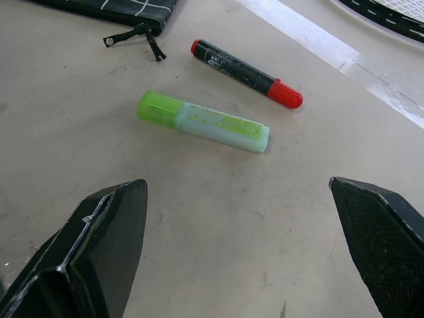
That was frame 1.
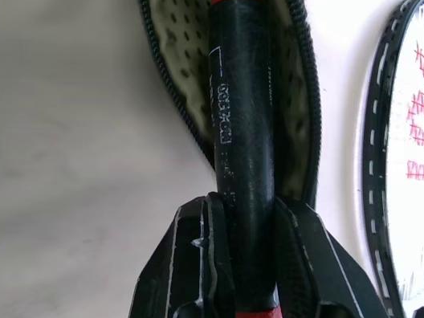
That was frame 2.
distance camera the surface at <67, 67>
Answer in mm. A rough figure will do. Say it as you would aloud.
One hundred twenty-three millimetres.
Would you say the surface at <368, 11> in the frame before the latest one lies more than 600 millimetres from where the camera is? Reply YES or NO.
NO.
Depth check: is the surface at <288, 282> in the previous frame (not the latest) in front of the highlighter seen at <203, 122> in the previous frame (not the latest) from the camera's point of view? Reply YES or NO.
YES.
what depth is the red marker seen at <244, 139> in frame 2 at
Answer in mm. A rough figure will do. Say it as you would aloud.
Eighty-eight millimetres.
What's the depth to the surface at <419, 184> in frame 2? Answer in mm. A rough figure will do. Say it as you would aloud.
Three hundred five millimetres.
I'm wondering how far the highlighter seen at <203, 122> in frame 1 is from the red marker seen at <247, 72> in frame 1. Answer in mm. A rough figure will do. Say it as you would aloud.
Seventy-two millimetres.
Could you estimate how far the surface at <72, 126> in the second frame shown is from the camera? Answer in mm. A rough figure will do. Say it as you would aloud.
One hundred twenty-four millimetres.
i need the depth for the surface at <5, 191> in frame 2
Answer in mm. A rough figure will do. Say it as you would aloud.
One hundred eleven millimetres.
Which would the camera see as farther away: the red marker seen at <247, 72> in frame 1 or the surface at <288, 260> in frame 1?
The red marker seen at <247, 72> in frame 1.
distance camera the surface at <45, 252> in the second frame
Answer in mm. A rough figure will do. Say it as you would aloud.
One hundred nineteen millimetres.
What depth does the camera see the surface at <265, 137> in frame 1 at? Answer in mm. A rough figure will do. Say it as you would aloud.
Two hundred seven millimetres.
